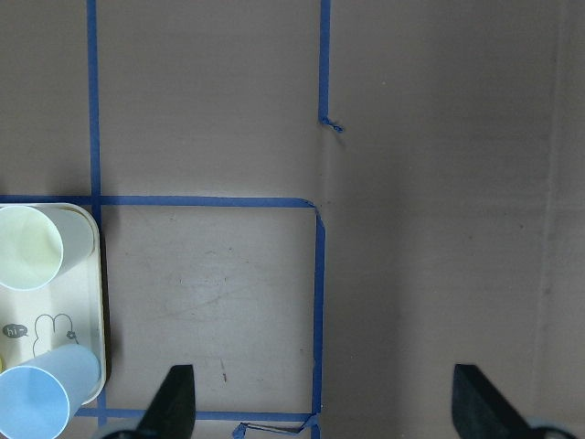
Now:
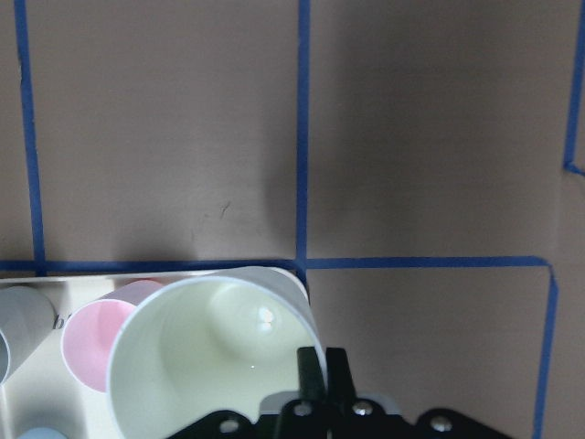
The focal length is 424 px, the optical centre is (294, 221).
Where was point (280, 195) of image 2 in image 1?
[75, 139]
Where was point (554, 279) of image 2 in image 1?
[320, 220]
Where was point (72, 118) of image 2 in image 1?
out of view
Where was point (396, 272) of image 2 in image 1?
[177, 209]
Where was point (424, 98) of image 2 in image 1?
[194, 58]
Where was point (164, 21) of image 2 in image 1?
out of view
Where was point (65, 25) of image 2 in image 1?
out of view
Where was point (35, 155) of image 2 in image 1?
out of view
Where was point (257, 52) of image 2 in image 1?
[54, 19]
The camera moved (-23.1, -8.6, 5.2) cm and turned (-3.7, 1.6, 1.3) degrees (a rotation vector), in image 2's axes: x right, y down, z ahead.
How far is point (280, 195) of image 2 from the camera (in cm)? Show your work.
Match in image 1: (75, 139)
Lens distortion: small
With the camera's turn undone = (75, 139) rotated by (3.7, -1.6, -1.3) degrees = (54, 114)
Shift in x = 54 - 280 = -226 px
Pixels from centre = 54 - 294 = -240 px
Depth = (focal length · move right - pixels from centre · move ahead) / shift = (424 · (-23.1) - (-240) · 5.2) / (-226) = (-9794.4 - (-1248)) / (-226) = -8546.4 / (-226) = 37.8 cm
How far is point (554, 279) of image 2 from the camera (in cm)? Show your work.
Match in image 1: (320, 220)
Lens distortion: small
With the camera's turn undone = (320, 220) rotated by (3.7, -1.6, -1.3) degrees = (308, 192)
Shift in x = 308 - 554 = -246 px
Pixels from centre = 308 - 294 = 14 px
Depth = (focal length · move right - pixels from centre · move ahead) / shift = (424 · (-23.1) - 14 · 5.2) / (-246) = (-9794.4 - 72.8) / (-246) = -9867.2 / (-246) = 40.1 cm
